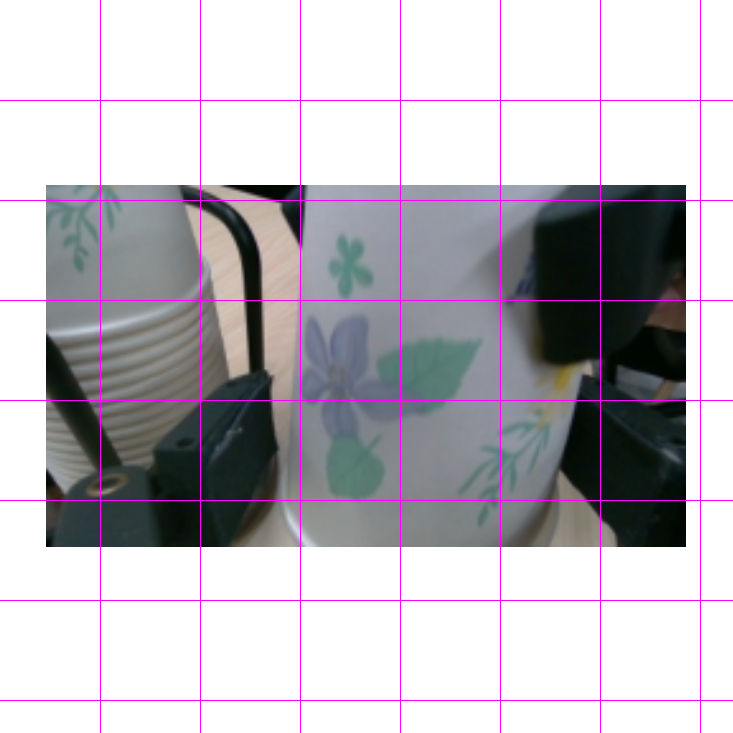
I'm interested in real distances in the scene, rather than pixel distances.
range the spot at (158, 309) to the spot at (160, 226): 0.023 m
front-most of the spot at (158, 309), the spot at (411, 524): the spot at (411, 524)
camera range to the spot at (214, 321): 0.138 m
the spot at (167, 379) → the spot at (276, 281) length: 0.261 m
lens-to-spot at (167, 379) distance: 0.120 m
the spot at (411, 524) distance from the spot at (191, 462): 0.043 m
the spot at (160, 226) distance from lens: 0.102 m
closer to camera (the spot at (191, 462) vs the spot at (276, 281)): the spot at (191, 462)
